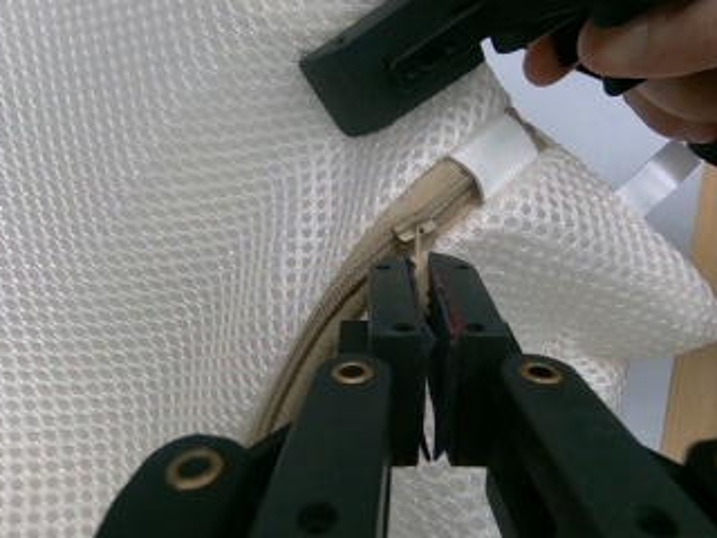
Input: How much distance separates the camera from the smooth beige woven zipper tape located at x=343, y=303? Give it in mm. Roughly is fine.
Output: about 131 mm
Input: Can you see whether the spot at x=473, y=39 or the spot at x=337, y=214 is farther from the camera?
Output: the spot at x=337, y=214
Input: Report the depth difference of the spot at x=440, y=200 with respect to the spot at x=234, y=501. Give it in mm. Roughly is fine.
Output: about 89 mm
